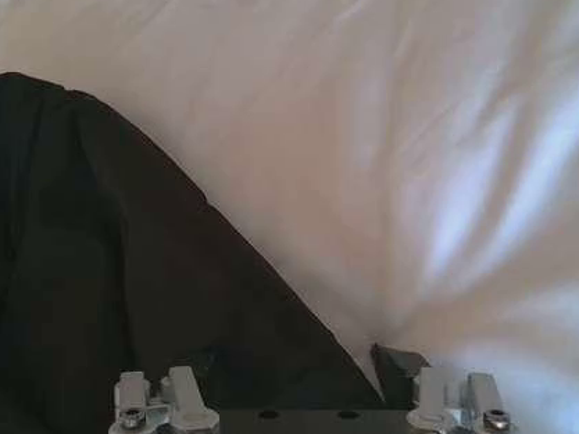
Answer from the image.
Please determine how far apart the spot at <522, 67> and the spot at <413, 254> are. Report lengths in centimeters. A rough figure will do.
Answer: 9
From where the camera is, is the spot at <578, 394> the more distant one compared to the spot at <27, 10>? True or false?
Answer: False
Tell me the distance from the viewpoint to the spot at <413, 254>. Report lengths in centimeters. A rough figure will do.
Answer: 22
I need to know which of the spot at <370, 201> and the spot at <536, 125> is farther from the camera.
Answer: spot at <370, 201>
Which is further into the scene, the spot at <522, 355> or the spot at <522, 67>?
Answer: spot at <522, 67>
